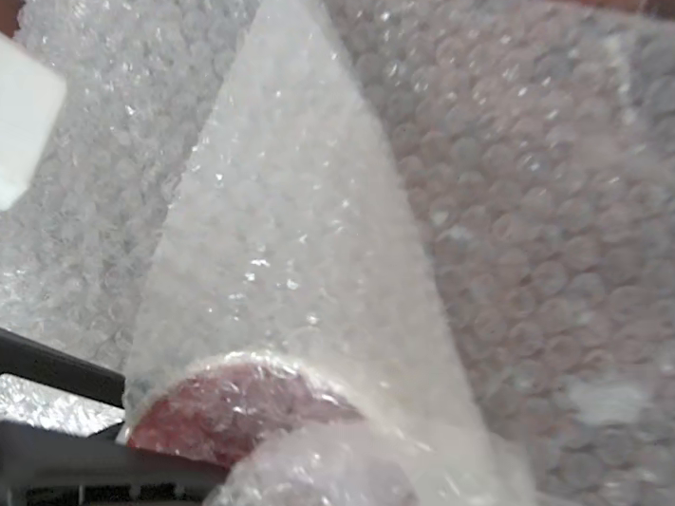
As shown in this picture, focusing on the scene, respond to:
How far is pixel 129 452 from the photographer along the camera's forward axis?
0.433ft

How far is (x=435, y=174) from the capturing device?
0.752 feet

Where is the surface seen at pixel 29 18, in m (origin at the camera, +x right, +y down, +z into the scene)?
(-0.146, -0.104, 0.287)

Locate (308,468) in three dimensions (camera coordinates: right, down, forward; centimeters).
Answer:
(-0.7, 4.2, 13.4)

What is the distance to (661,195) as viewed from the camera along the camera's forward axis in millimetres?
212

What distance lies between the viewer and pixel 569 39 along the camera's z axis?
0.224 meters

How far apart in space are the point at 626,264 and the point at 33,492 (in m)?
0.176

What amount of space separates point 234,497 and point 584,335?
122 millimetres

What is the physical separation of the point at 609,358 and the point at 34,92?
17.3 cm

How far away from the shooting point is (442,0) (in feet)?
0.776

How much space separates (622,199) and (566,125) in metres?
0.027

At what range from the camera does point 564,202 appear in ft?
0.714

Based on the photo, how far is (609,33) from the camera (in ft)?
0.728

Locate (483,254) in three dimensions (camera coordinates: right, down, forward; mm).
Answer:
(44, 1, 221)

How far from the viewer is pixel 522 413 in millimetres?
211

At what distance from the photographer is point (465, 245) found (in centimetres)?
22.3

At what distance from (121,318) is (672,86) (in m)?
0.199
